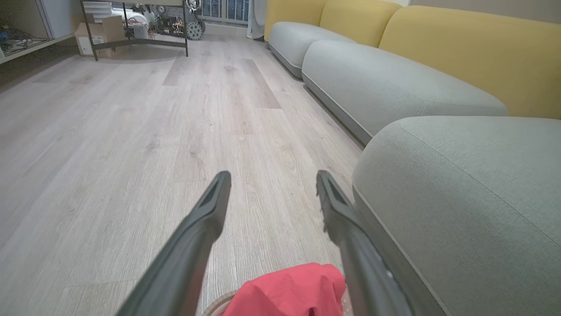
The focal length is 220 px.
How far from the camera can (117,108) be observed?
3.482 ft

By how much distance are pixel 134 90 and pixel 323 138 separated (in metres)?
1.135

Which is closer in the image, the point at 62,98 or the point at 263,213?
the point at 263,213

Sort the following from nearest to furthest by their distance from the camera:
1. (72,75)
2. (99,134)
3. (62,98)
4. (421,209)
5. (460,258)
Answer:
(460,258) < (421,209) < (99,134) < (62,98) < (72,75)

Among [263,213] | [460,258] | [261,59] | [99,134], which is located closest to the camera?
[460,258]

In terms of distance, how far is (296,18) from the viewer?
2.551 meters

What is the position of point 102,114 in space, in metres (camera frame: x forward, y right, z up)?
(0.996, -0.839, 0.174)

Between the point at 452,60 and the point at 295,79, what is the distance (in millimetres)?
1093

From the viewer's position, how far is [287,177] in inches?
32.14

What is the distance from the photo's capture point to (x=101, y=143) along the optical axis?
824 mm

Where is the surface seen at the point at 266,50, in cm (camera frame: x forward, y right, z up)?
(268.7, -16.1, 126.6)

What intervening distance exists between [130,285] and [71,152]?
2.014 feet

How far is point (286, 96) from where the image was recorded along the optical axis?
58.95 inches

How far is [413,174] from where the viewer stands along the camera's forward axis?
18.14 inches

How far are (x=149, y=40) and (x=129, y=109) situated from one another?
4.006ft

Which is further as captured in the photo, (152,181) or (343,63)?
(343,63)

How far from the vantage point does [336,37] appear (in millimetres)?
1716

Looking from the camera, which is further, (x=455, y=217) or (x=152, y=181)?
(x=152, y=181)

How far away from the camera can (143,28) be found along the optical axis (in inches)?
84.91

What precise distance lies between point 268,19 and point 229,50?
71.7 centimetres

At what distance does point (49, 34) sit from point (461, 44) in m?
2.493

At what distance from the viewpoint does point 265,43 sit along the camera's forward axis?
306.5 cm

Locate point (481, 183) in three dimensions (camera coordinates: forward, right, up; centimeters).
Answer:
(36.5, 35.9, -5.8)
